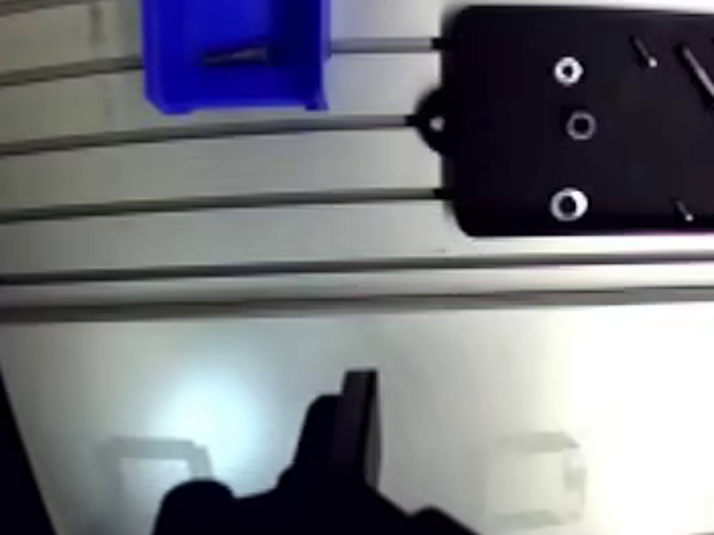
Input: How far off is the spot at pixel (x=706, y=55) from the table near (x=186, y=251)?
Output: ~377mm
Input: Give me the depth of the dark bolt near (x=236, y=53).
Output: ~478mm
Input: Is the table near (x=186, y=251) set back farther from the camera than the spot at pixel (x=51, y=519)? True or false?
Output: false
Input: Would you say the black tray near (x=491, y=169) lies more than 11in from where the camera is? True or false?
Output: true
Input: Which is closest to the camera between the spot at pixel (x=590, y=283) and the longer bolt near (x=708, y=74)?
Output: the longer bolt near (x=708, y=74)
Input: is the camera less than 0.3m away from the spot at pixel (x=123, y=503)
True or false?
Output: false
